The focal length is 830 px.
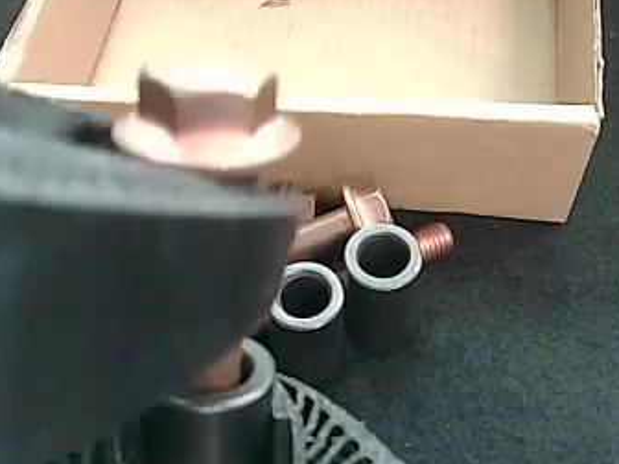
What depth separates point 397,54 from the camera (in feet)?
0.92

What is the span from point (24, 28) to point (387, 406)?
147 mm

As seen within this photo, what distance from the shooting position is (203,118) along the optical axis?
0.09 metres

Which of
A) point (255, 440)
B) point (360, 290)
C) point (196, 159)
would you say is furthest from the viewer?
point (360, 290)

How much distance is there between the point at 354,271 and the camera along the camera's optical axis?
0.668 feet

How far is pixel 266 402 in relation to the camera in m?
0.12

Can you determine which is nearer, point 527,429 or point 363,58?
point 527,429

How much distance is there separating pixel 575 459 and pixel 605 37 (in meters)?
0.15

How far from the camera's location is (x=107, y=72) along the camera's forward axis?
28.2 centimetres

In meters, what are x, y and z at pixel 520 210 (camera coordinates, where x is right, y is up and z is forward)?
(0.058, 0.006, 0.242)

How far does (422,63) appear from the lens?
10.95 inches

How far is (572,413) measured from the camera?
0.21 metres

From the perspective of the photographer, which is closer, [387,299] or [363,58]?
[387,299]

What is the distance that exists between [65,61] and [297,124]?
0.284ft

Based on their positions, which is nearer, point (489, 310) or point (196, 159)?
point (196, 159)

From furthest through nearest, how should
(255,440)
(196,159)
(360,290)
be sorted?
1. (360,290)
2. (255,440)
3. (196,159)

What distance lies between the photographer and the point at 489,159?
226 millimetres

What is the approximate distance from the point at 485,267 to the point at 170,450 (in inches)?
5.57

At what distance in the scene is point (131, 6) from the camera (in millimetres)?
301

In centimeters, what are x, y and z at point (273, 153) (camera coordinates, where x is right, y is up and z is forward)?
(-0.4, 0.8, 9.1)

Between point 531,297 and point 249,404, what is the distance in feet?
0.45

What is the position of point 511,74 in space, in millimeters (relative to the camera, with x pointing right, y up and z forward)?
(62, 49, 272)
